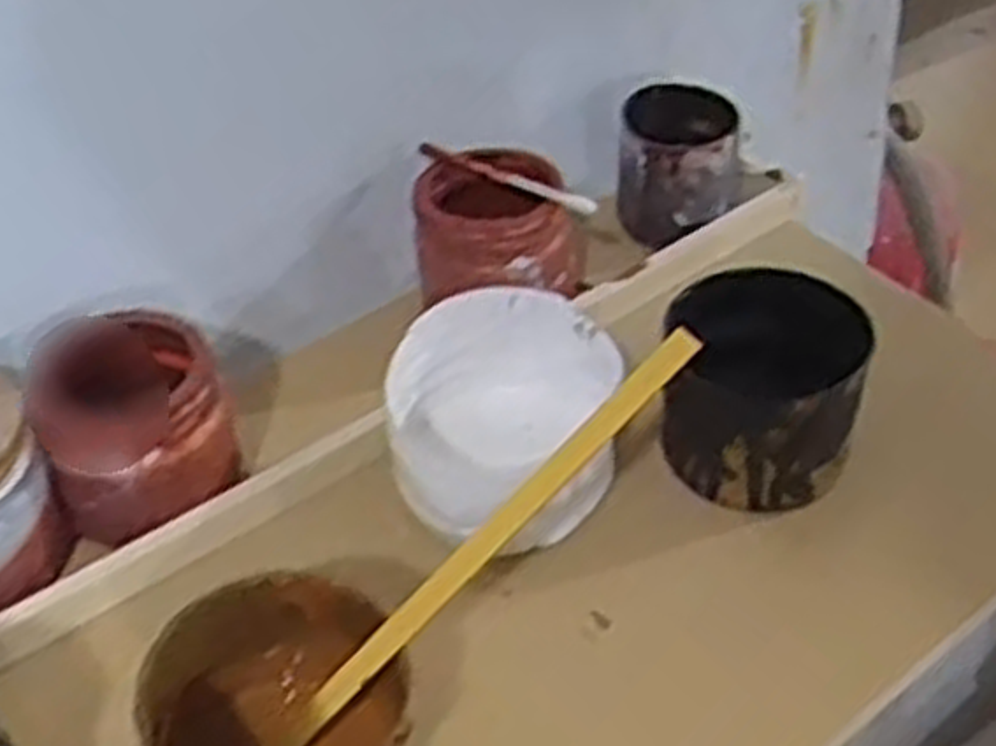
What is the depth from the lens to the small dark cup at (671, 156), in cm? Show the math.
Edges: (655, 82), (655, 250)
Physical size parallel to the image plane ~ 6.7 cm
Size in pixels = 250 - 82 = 168 px
Focal length ~ 1380 px
Depth = focal length * physical size / size in pixels = 1380 * 6.7 / 168 = 55.0 cm
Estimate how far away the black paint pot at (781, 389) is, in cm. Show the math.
Edges: (767, 267), (767, 513)
Physical size parallel to the image plane ~ 8.1 cm
Size in pixels = 513 - 267 = 246 px
Depth = focal length * physical size / size in pixels = 1380 * 8.1 / 246 = 45.4 cm
